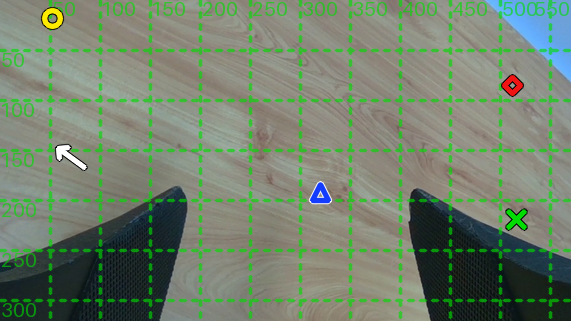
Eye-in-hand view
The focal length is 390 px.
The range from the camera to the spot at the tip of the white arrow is 24.3 centimeters.
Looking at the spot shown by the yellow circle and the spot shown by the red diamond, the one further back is the spot shown by the red diamond.
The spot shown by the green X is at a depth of 49.5 centimeters.
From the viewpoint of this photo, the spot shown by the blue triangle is 34.1 centimeters away.
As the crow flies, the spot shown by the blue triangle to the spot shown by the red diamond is 42.9 centimeters.
